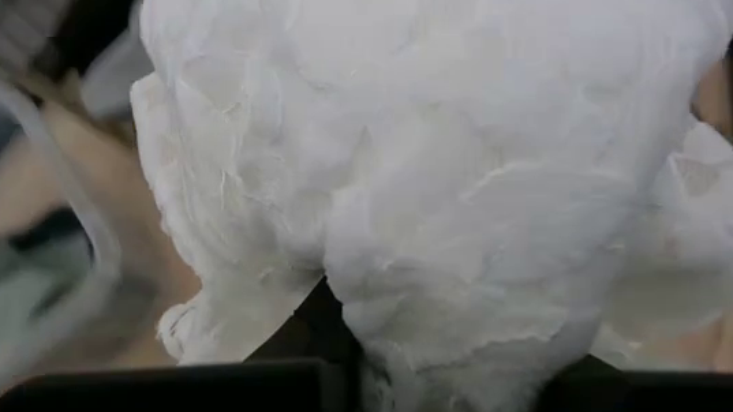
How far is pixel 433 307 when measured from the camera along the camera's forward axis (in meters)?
0.07

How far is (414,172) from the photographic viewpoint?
2.64 inches

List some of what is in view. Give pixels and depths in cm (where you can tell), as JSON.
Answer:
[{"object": "clear bin", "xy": [8, 263]}, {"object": "white cloth", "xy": [462, 154], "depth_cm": 6.6}]

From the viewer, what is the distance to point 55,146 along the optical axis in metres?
0.30

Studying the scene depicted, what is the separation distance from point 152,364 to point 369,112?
0.38 meters

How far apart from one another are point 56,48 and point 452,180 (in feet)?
1.73

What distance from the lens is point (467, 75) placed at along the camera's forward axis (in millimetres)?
67

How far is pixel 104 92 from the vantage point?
0.35 meters

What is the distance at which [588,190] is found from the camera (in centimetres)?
6.4

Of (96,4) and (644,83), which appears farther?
(96,4)

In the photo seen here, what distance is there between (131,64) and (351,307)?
0.36 metres

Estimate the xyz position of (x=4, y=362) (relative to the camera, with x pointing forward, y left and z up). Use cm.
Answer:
(27.6, 23.3, -10.1)

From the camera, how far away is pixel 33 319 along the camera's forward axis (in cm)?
30.1

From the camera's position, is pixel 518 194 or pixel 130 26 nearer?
pixel 518 194

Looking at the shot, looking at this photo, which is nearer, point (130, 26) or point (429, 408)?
point (429, 408)

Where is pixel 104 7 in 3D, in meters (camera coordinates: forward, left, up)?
(0.405, 0.248, 0.188)

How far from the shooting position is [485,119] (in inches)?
2.57
